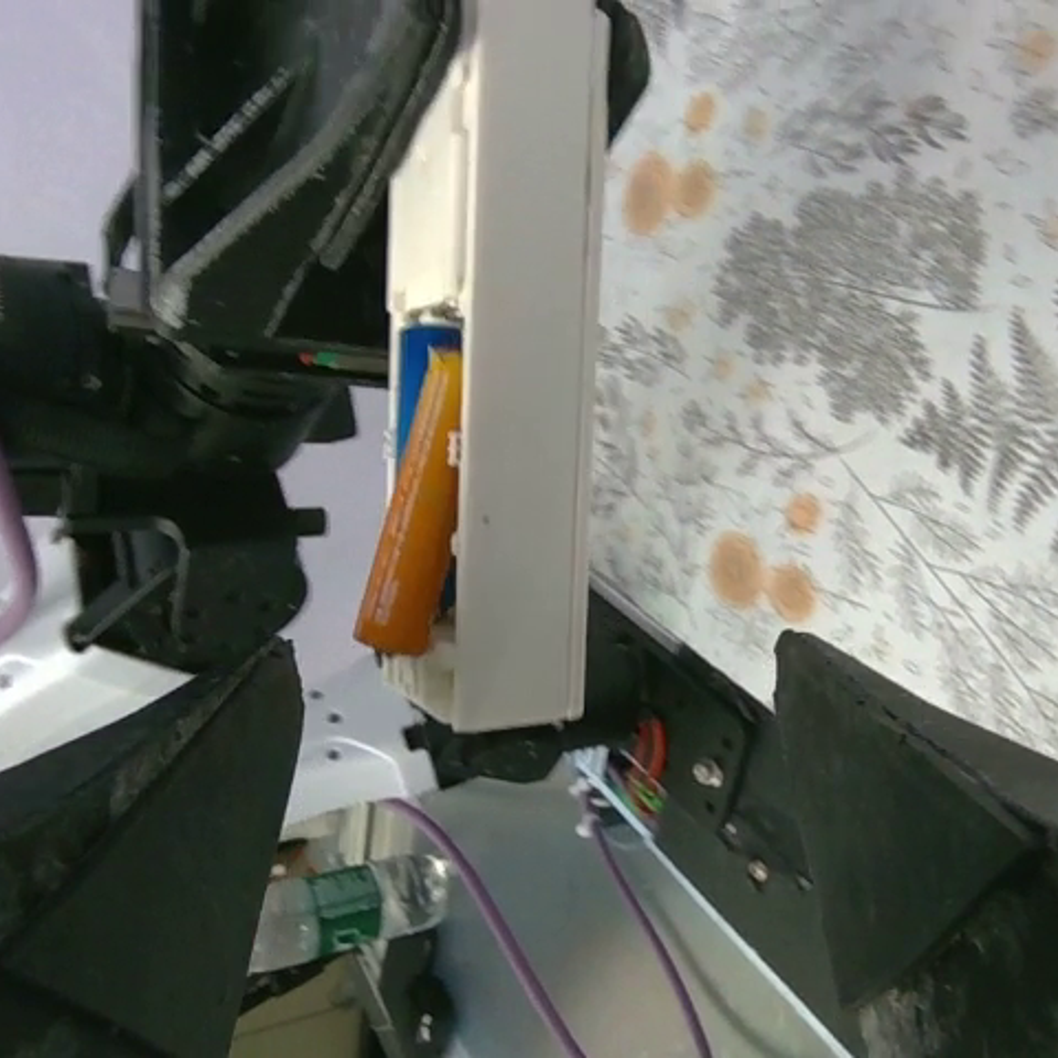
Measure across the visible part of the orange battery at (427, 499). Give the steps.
Real span: about 4.1 cm
Opposite edges: (387, 654), (462, 370)
Span in pixels = sqrt((462 - 387)^2 + (654 - 370)^2) = 294 px
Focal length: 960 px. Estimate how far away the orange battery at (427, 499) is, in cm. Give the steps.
Distance from the camera = focal length * real span / span in pixels = 960 * 4.1 / 294 = 13.4 cm
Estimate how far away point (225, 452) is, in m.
0.282
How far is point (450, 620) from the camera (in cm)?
13.4
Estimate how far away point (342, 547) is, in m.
0.793
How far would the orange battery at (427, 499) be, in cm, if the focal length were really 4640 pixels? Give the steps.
Distance from the camera = focal length * real span / span in pixels = 4640 * 4.1 / 294 = 64.7 cm
